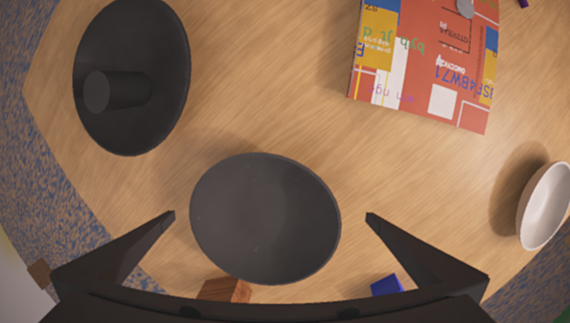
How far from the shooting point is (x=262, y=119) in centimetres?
24.2

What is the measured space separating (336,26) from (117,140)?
0.265 metres

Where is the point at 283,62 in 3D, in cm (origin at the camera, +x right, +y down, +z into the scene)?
(-0.1, -9.4, 22.4)

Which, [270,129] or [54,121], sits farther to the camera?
[54,121]

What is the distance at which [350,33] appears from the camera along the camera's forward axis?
8.28 inches

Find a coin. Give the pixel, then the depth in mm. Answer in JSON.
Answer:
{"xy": [464, 7], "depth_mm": 167}

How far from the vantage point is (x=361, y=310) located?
1.85 inches

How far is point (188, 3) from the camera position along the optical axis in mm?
213

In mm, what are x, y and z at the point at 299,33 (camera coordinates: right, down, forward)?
(15, -121, 215)

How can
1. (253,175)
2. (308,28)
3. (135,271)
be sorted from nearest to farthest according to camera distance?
(308,28) < (253,175) < (135,271)

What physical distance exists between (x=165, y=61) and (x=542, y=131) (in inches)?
19.00

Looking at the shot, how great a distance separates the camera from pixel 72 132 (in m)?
0.271

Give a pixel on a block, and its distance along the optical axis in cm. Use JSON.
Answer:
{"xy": [225, 289], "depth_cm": 27.5}

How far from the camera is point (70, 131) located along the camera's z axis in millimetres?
271

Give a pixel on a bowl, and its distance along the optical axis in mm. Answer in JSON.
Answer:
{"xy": [265, 219], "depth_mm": 268}

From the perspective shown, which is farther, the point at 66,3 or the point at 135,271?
the point at 135,271

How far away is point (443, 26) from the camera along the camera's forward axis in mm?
178

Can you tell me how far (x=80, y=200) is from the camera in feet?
4.828

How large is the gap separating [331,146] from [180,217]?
0.200 metres

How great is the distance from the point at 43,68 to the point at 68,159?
0.537 feet

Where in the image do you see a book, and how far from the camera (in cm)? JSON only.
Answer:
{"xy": [428, 32], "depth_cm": 18.2}
